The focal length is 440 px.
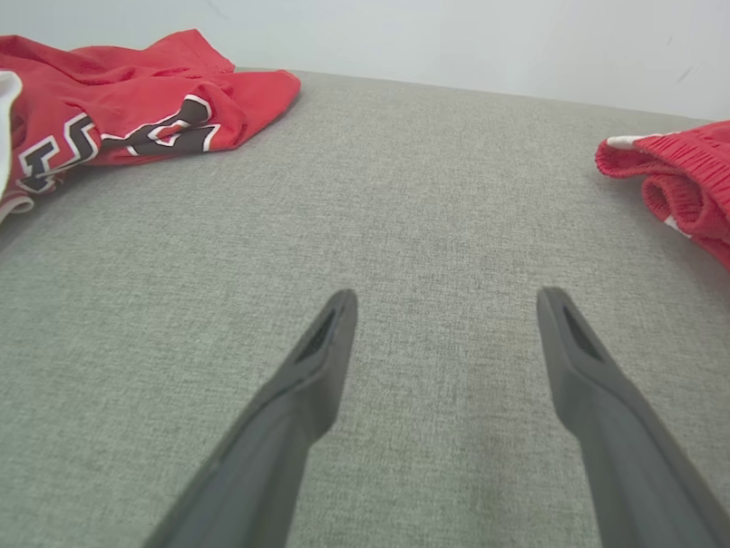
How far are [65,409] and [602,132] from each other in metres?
0.35

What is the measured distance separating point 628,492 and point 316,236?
0.18m

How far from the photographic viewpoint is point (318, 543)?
0.13 meters

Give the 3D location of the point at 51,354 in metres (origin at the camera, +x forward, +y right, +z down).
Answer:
(0.185, -0.120, 0.031)

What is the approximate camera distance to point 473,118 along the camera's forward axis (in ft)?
1.06

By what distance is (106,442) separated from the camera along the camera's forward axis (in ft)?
0.52

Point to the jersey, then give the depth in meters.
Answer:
(124, 109), 0.295 meters

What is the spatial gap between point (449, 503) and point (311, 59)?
58.5 cm

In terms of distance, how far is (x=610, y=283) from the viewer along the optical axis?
18.5 centimetres

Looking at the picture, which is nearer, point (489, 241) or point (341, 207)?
point (489, 241)

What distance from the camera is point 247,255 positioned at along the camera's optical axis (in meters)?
0.21

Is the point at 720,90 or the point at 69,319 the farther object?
the point at 720,90

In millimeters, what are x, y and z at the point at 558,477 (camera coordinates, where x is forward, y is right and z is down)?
(133, 64, 68)

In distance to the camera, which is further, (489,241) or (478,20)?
(478,20)

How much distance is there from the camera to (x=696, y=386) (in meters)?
0.15

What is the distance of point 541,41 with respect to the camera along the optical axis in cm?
50.6

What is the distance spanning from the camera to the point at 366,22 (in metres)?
0.55

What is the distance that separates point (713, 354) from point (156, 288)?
9.38 inches
